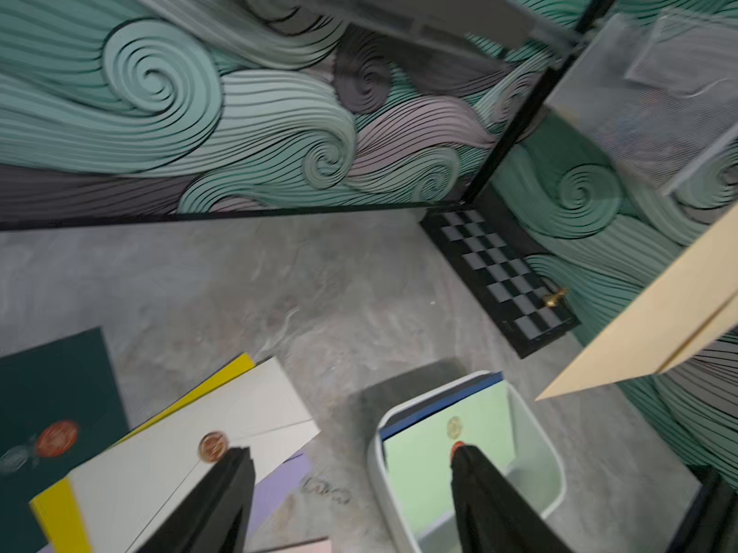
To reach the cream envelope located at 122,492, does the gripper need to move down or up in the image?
Down.
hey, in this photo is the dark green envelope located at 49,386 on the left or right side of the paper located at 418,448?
Left.
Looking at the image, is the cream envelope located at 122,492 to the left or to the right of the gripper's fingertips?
Left.
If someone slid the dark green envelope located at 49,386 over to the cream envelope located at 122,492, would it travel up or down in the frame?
Down.
